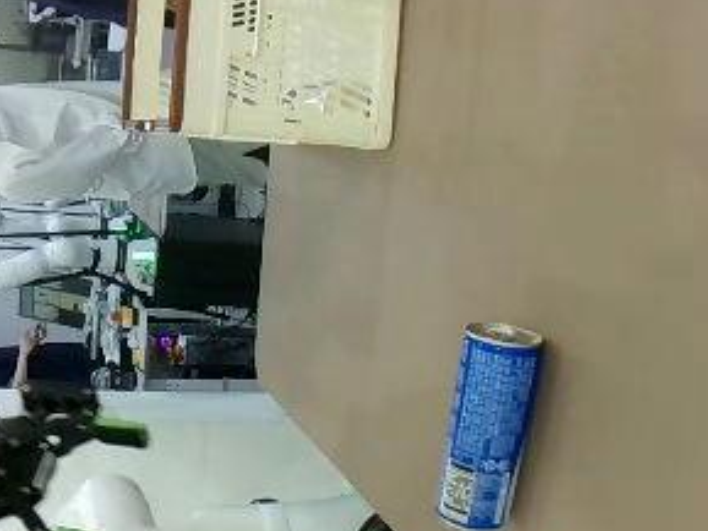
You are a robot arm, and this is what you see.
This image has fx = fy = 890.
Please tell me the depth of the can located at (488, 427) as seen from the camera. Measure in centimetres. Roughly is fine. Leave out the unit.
56
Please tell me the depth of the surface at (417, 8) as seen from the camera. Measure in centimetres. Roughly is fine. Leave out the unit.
77
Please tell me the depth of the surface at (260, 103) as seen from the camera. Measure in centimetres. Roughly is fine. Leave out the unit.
76
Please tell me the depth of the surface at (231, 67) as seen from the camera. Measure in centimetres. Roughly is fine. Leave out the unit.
74
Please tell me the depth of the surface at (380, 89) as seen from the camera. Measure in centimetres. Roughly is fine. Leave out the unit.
80
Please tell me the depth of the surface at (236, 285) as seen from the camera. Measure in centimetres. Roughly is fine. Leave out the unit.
336
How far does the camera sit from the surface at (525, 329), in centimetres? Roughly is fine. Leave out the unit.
59
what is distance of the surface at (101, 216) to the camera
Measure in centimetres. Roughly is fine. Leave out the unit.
300
